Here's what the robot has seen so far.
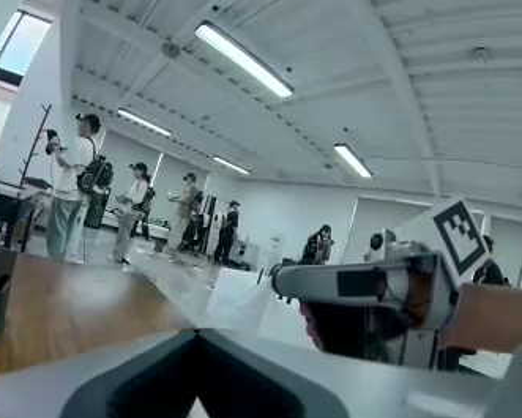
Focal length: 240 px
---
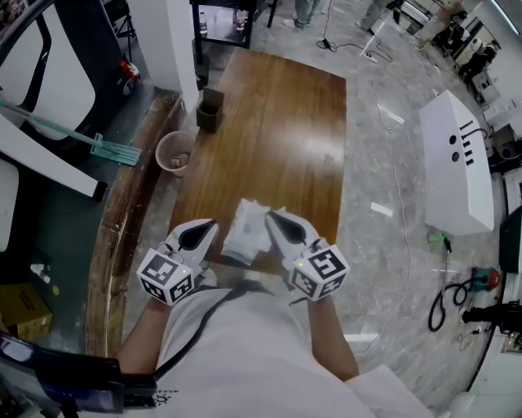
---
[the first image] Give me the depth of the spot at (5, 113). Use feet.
about 9.7 feet

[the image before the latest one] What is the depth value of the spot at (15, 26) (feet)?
about 8.5 feet

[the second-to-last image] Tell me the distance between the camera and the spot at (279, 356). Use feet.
about 0.3 feet

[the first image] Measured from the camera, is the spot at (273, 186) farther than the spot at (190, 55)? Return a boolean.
true

